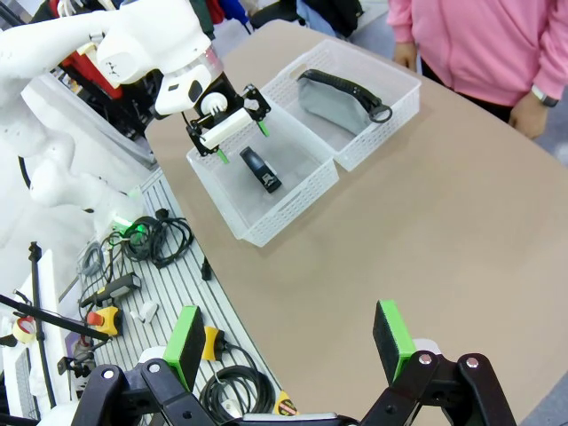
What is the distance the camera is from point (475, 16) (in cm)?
46.0

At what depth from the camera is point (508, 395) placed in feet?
1.022

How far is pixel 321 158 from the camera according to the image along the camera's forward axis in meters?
0.585

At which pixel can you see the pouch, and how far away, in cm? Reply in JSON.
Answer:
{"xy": [332, 98], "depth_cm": 59.5}

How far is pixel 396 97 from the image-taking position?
593 millimetres

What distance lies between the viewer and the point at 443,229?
1.503ft

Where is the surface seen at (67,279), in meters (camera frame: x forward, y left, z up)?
(1.911, 1.541, -0.423)

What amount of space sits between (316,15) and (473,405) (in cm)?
236.9

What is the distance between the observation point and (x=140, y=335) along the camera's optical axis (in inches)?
31.65

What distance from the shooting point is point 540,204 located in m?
0.396

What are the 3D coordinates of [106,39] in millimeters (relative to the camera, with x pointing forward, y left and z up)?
(379, 268, 271)

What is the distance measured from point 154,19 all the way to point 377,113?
37.8cm

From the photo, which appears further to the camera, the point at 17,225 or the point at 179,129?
the point at 17,225

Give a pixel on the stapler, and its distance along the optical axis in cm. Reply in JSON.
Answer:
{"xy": [260, 169], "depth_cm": 62.8}

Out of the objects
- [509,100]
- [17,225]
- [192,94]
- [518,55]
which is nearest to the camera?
[192,94]

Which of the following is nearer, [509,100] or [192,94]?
[192,94]

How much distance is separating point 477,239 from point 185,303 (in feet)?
2.222

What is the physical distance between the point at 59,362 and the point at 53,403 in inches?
5.54

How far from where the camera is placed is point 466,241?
1.423 feet
